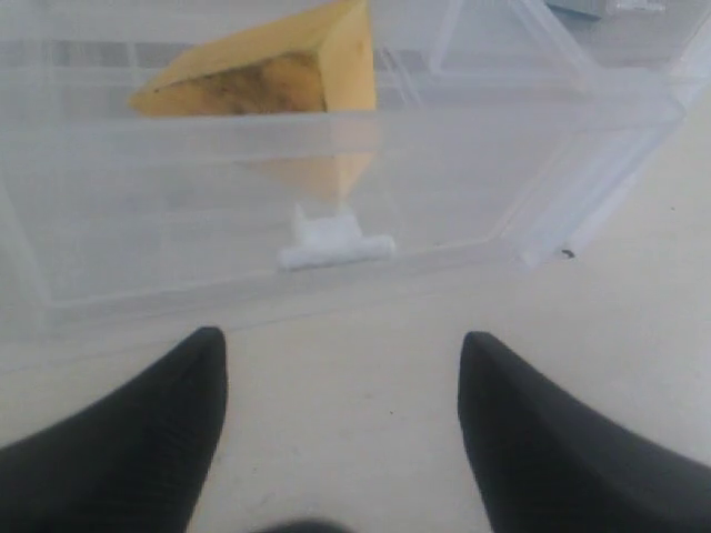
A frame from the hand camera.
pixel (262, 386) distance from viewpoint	0.273 m
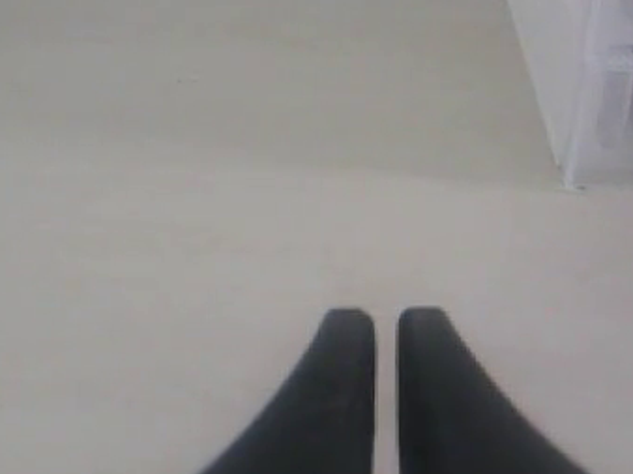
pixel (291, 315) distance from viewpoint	0.385 m
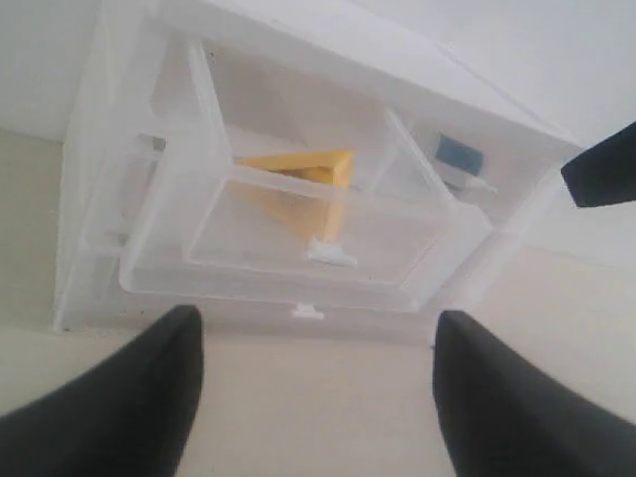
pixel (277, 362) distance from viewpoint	0.424 m
